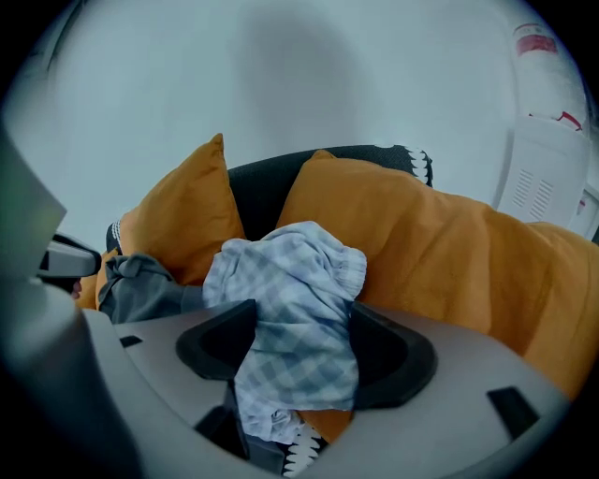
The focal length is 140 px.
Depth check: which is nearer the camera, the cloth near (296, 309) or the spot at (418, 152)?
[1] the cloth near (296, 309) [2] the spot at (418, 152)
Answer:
1
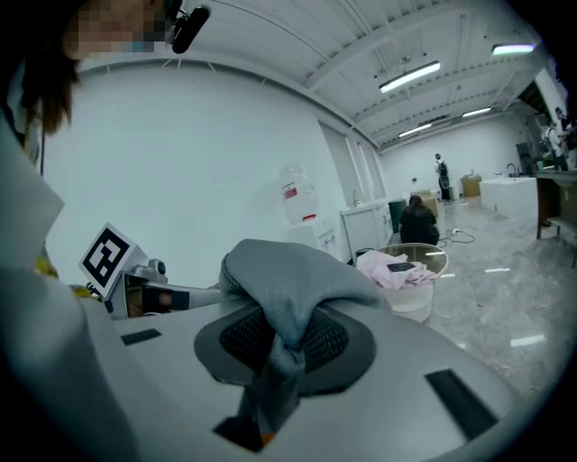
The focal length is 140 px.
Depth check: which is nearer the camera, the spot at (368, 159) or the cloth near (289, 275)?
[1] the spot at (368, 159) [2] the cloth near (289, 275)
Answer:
2
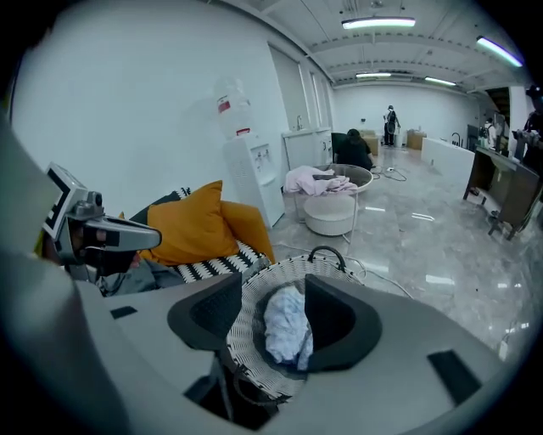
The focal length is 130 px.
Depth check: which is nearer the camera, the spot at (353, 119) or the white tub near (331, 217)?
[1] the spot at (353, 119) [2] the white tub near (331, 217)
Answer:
2
